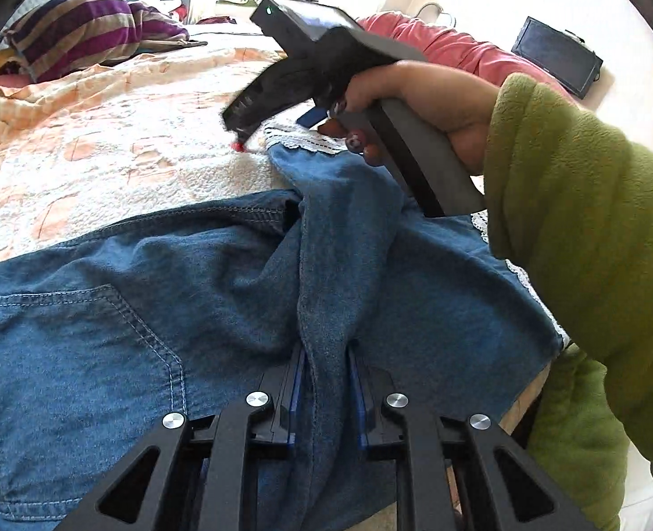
The spot at (472, 240) nearer to the lens than the spot at (147, 367)?
no
Using depth, how far is the spot at (472, 240) from the spot at (404, 259)?
approx. 10.3 cm
how far behind the spot at (295, 482), depth-wise, is the spot at (404, 259)?
approx. 9.8 cm
Tell me how far into the scene the spot at (116, 168) sits, measured from the camera.
approx. 18.4 cm
Distance from the spot at (147, 367) to the spot at (116, 168)?
approx. 19.6 cm
What depth would a depth sensor at the camera report for the spot at (311, 206)?
approx. 14.0 cm
What distance separates the spot at (249, 227) from the spot at (311, 206)?
approx. 3.5 cm
